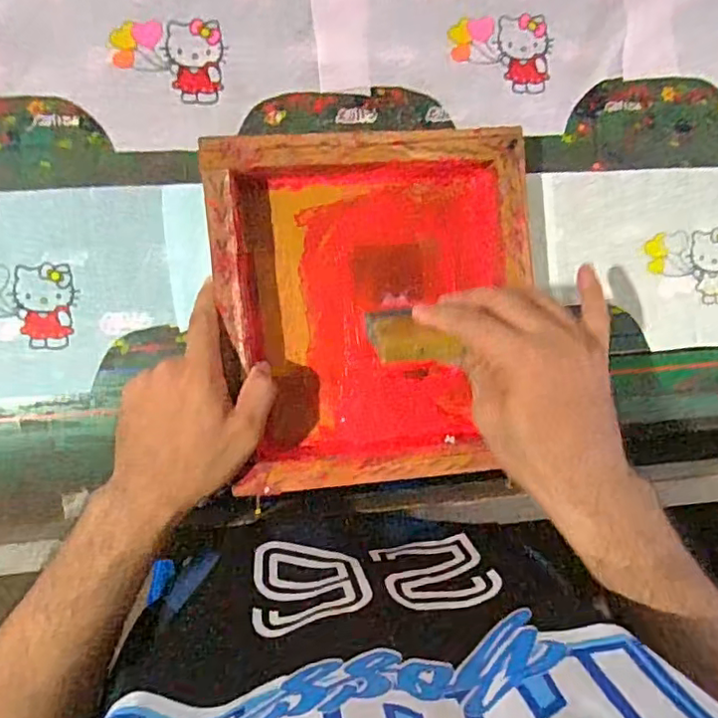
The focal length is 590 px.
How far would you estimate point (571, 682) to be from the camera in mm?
252

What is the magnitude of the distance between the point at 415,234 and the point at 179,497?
27.0 centimetres

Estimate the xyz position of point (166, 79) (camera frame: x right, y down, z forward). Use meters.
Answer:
(-0.153, -0.222, 0.465)

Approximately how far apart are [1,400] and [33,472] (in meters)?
0.062

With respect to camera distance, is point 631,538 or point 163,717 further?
point 631,538

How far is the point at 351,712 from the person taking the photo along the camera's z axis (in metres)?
0.235

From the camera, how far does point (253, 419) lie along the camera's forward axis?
402 mm

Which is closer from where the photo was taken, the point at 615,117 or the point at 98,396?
the point at 98,396

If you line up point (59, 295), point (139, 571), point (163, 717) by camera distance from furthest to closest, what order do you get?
point (59, 295) → point (139, 571) → point (163, 717)

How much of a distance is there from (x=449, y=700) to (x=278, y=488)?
0.679 feet

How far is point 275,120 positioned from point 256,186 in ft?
0.197

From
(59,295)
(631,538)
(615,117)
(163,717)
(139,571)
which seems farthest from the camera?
(615,117)

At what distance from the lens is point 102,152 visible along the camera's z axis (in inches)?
18.03

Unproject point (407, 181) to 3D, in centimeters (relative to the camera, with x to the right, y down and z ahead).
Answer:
(3.9, -14.3, 47.2)

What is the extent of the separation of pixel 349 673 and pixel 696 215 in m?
0.473

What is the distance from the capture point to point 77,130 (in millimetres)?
456

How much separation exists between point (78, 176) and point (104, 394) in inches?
6.74

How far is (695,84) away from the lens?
1.706ft

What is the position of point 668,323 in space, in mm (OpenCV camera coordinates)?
(269, -31, 509)

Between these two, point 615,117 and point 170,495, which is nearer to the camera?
point 170,495

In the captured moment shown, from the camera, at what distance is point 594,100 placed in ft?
1.651

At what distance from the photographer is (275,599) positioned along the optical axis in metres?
0.347

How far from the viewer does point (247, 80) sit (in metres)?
0.472
